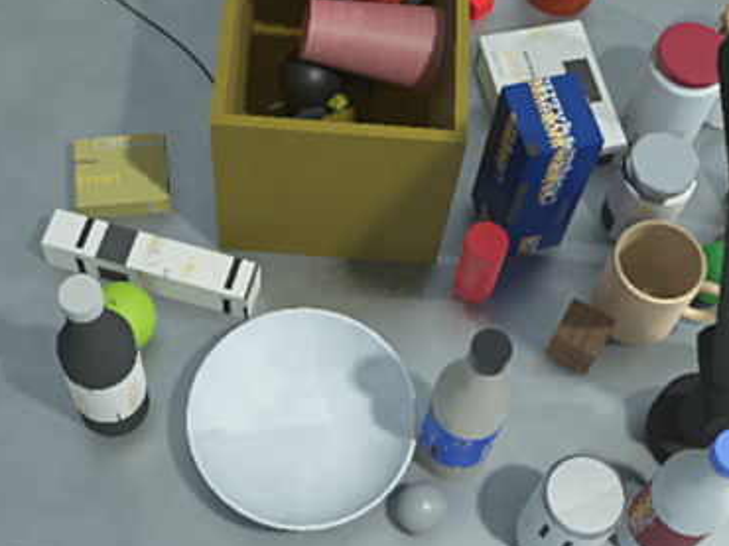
the box @ x=536, y=160 camera range = 1.06 metres.
distance from camera to the bottle @ x=101, y=359 = 0.99 metres.
larger camera distance the jar @ x=674, y=83 or the can @ x=572, y=513 = The jar.
the point at x=99, y=434 observed depth = 1.12 metres.
estimated 3D distance, the bottle @ x=101, y=359 to the jar @ x=674, y=83 = 0.56 metres.
